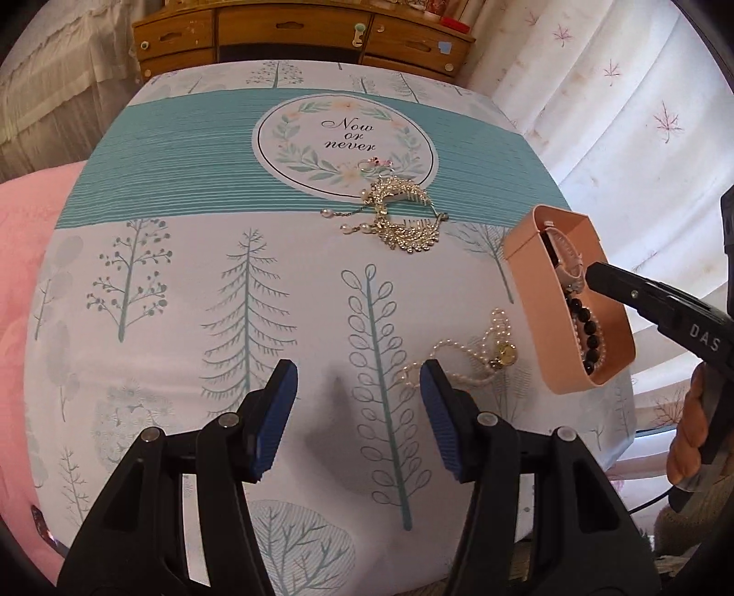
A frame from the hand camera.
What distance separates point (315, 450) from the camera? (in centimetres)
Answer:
14.8 centimetres
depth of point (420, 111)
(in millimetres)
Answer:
335 millimetres
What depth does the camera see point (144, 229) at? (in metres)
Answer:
0.181 metres
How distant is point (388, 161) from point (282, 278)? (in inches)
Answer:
6.5 inches
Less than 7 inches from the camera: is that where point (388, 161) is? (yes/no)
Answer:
No
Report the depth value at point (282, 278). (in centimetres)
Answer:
19.0 centimetres
